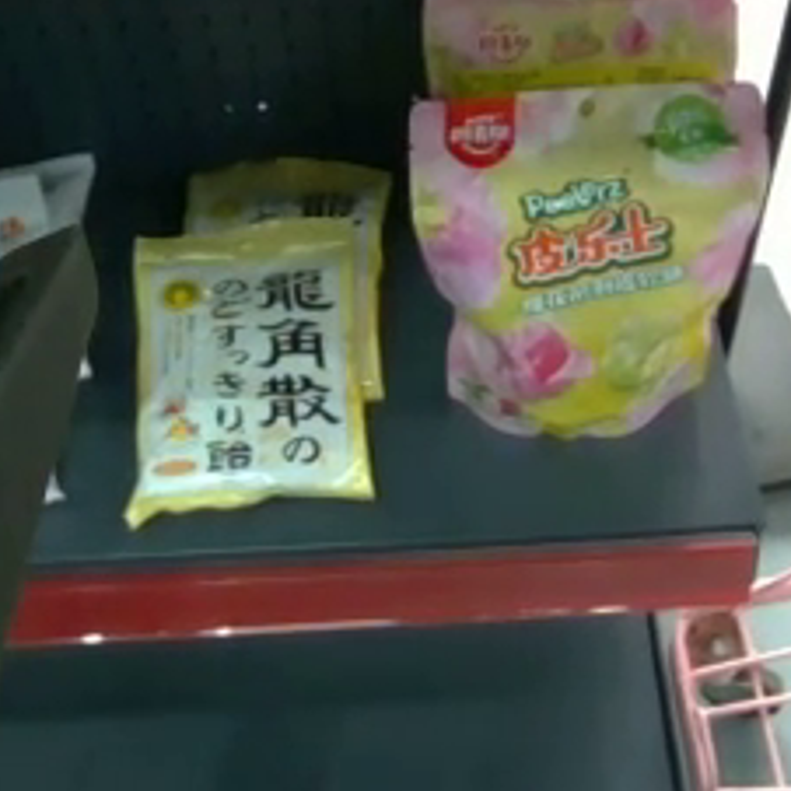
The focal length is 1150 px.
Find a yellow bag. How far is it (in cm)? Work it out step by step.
Location: (246, 292)
Edge pixels: (137, 378), (353, 365)
Size in the image = sqrt((353 - 137)^2 + (378 - 365)^2) = 216 px
Actual size ≈ 12.2 cm
Distance from the camera = focal length * actual size / size in the image = 1150 * 12.2 / 216 = 65.0 cm
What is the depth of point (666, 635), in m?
1.004
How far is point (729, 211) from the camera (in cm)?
54.9
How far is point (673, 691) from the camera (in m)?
0.974
